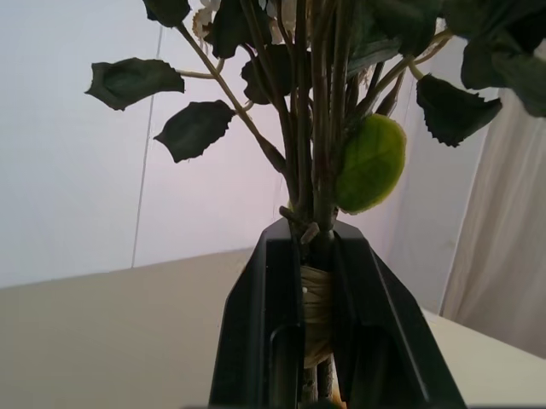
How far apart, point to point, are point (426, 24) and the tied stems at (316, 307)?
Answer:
Approximately 6.8 cm.
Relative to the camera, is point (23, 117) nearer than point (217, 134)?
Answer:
nope
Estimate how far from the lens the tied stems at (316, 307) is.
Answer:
Somewhere near 7.9 cm.
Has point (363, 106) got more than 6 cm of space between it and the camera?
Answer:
yep
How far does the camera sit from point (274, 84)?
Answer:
About 9.1 cm from the camera.
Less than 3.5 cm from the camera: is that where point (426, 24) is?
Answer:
nope
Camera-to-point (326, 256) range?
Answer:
8.5 cm.
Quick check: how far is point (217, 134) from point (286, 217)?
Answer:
My estimate is 3.9 cm.
